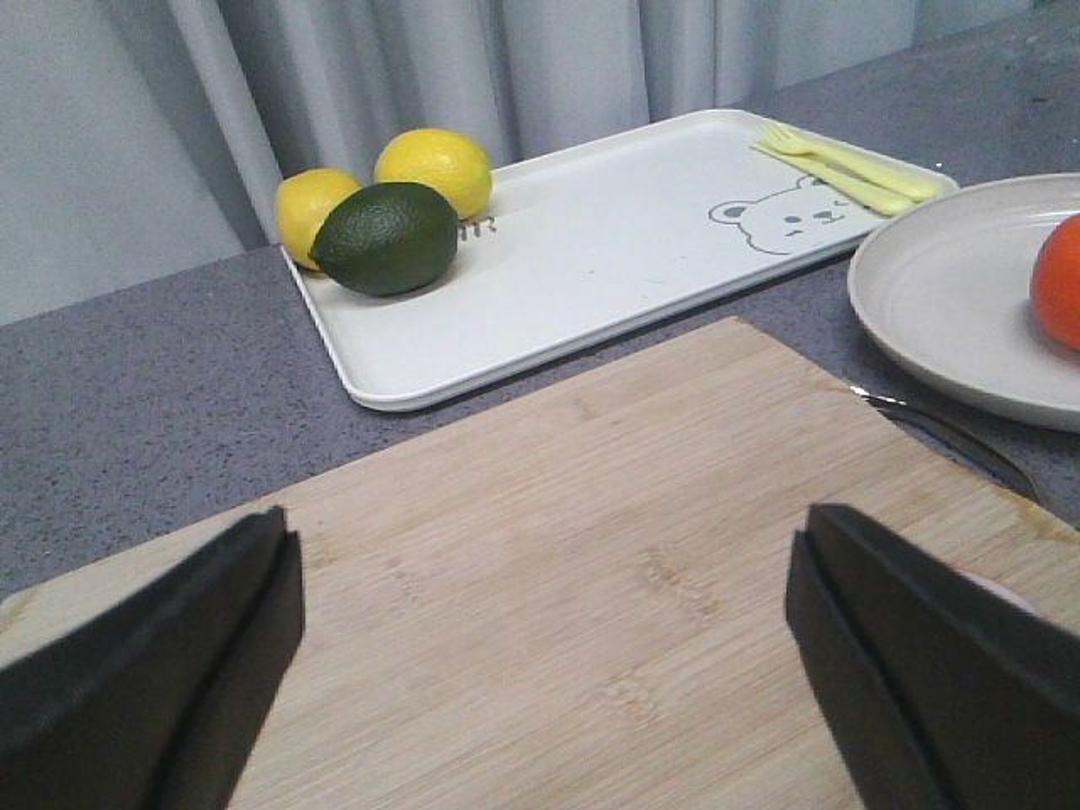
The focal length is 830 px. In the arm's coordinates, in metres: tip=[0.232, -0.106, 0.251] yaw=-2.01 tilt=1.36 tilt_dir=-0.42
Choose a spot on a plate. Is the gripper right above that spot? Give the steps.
Plate: at (601, 237)
Going straight down, the gripper lands: below the picture
Error right in the picture ~ 0.032 m
Error up in the picture ~ 0.403 m
Picture right, in the arm's axes = (cos(yaw), sin(yaw)) = (cos(-2.01), sin(-2.01)) = (-0.425, -0.905)
Picture up, in the arm's axes = (-sin(yaw), cos(yaw)) = (0.905, -0.425)
Move = error right * picture right + error up * picture up = 0.032 * (-0.425, -0.905) + 0.403 * (0.905, -0.425) = (0.351, -0.200) m
Goal = tip + move = (0.232, -0.106) + (0.351, -0.200) = (0.583, -0.306) m
Distance to move = sqrt(0.351**2 + (-0.200)**2) = 0.404 m
Lined up (within 0.02 m)? 0.404 >= 0.02, so no
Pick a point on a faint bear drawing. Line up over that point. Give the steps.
Faint bear drawing: at (785, 223)
Going straight down, the gripper lands: below the picture
Error right in the picture ~ 0.142 m
Error up in the picture ~ 0.389 m
Picture right, in the arm's axes = (cos(yaw), sin(yaw)) = (cos(-2.01), sin(-2.01)) = (-0.425, -0.905)
Picture up, in the arm's axes = (-sin(yaw), cos(yaw)) = (0.905, -0.425)
Move = error right * picture right + error up * picture up = 0.142 * (-0.425, -0.905) + 0.389 * (0.905, -0.425) = (0.292, -0.294) m
Goal = tip + move = (0.232, -0.106) + (0.292, -0.294) = (0.524, -0.400) m
Distance to move = sqrt(0.292**2 + (-0.294)**2) = 0.414 m
Lined up to begin with (within 0.02 m)? 0.414 >= 0.02, so no
